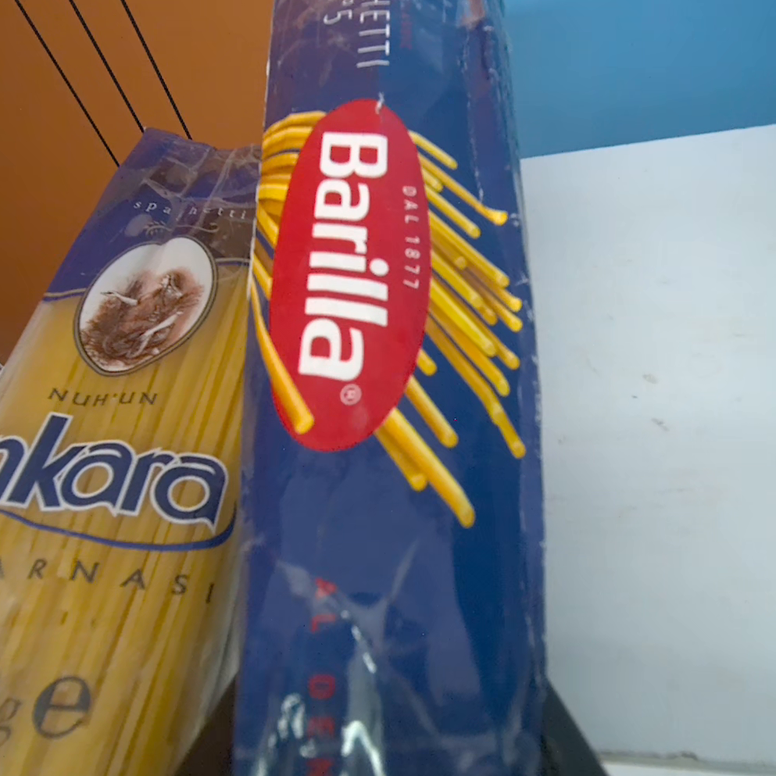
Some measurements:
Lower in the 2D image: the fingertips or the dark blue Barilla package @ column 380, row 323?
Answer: The fingertips
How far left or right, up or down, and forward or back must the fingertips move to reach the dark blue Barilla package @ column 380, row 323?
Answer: Left by 0.004 m, then up by 0.058 m, then forward by 0.012 m
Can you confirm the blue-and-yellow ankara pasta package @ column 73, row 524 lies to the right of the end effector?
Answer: No
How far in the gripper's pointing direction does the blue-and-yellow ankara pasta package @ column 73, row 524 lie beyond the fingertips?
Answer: 0.028 m
